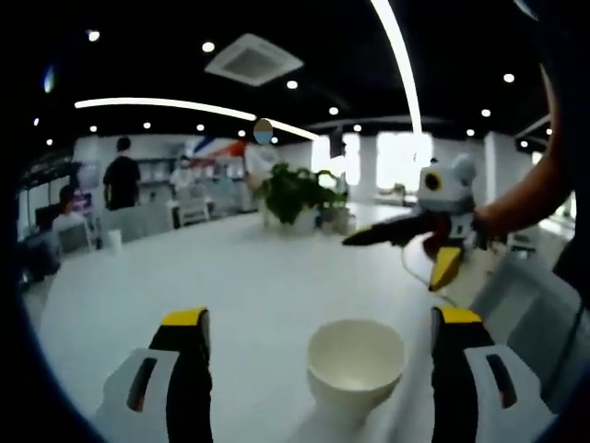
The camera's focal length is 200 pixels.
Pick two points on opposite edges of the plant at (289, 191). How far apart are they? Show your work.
Real size ≈ 29.7 cm
Edges: (266, 203), (328, 171)
Size in the image = sqrt((328 - 266)^2 + (203 - 171)^2) = 70 px
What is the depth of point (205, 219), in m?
2.622
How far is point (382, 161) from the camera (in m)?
5.090
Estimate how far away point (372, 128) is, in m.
5.010
